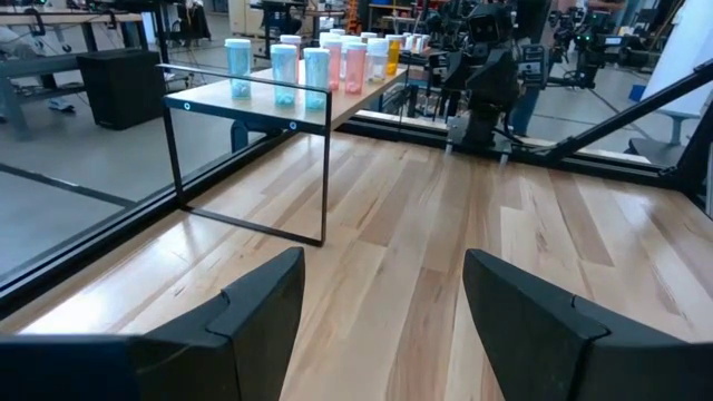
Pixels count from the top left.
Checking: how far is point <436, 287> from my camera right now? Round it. Depth: 37 centimetres.
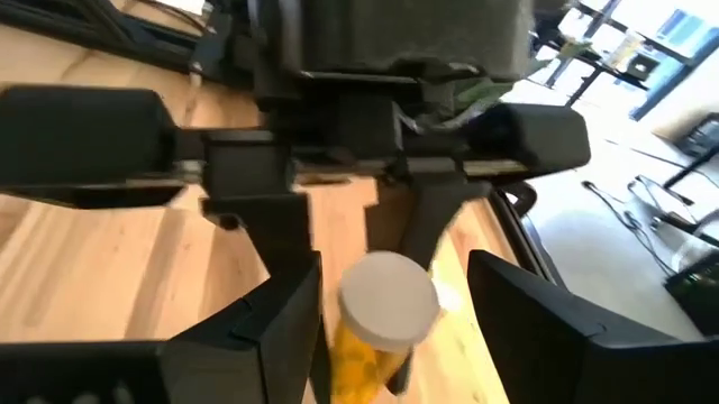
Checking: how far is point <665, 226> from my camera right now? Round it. Depth: 291 centimetres.
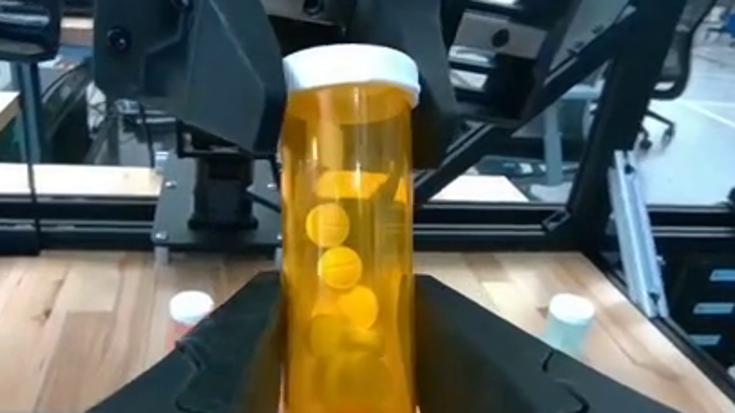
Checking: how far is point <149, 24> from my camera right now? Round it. Depth: 14 centimetres.
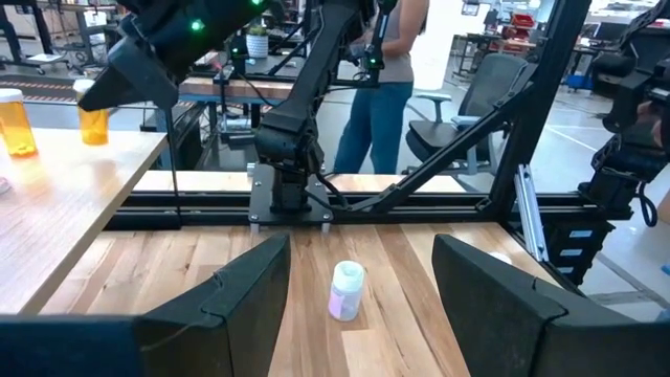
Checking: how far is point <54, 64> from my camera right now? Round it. Depth: 434 centimetres.
